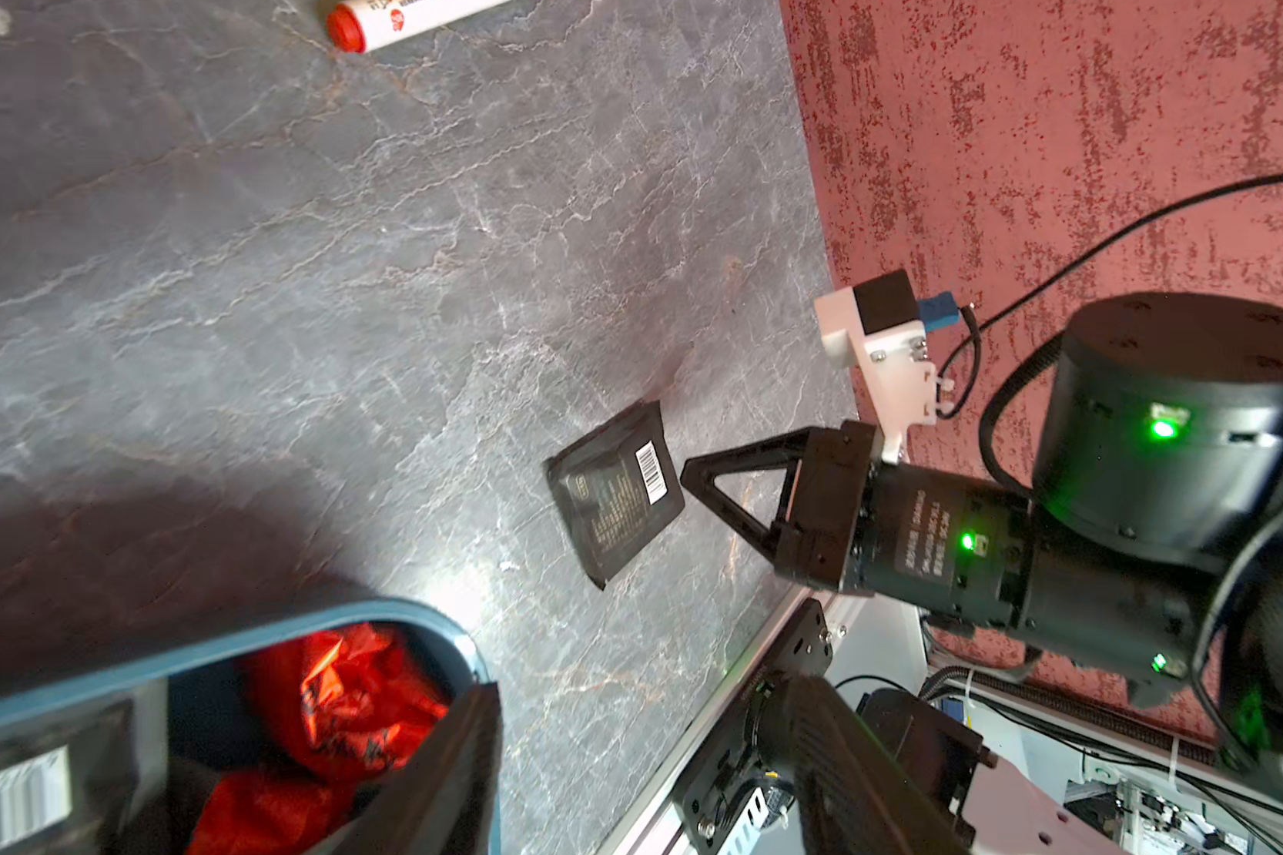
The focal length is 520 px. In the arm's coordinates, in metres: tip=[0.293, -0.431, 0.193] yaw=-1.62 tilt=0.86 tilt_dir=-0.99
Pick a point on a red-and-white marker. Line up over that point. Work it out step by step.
Red-and-white marker: at (372, 21)
Where the gripper would land: (366, 534)
Error right in the picture ~ -0.003 m
Error up in the picture ~ 0.196 m
Picture right, in the arm's axes = (cos(yaw), sin(yaw)) = (cos(-1.62), sin(-1.62)) = (-0.049, -0.999)
Picture up, in the arm's axes = (-sin(yaw), cos(yaw)) = (0.999, -0.049)
Move = error right * picture right + error up * picture up = -0.003 * (-0.049, -0.999) + 0.196 * (0.999, -0.049) = (0.196, -0.007) m
Goal = tip + move = (0.293, -0.431) + (0.196, -0.007) = (0.489, -0.438) m
Length of the move = sqrt(0.196**2 + (-0.007)**2) = 0.196 m
Lined up before the move (within 0.02 m)? 0.196 >= 0.02, so no
